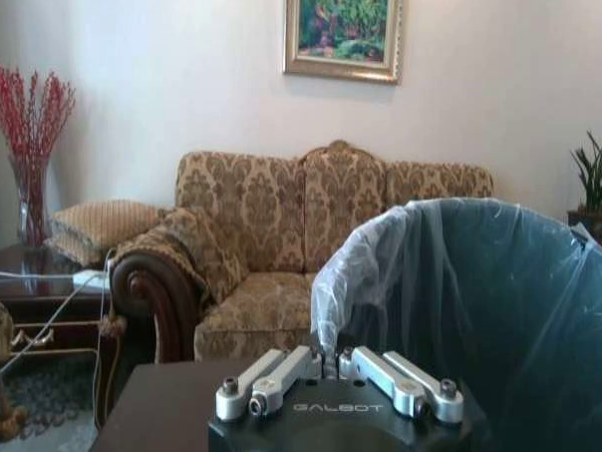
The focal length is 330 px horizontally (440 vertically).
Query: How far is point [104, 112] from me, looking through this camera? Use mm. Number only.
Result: 2122
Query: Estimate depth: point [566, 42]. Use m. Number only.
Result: 2.533
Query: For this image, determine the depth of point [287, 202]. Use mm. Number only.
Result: 2024
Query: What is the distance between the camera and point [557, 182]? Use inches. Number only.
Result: 104.1
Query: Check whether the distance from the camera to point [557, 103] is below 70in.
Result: No
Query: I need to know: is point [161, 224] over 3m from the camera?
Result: No
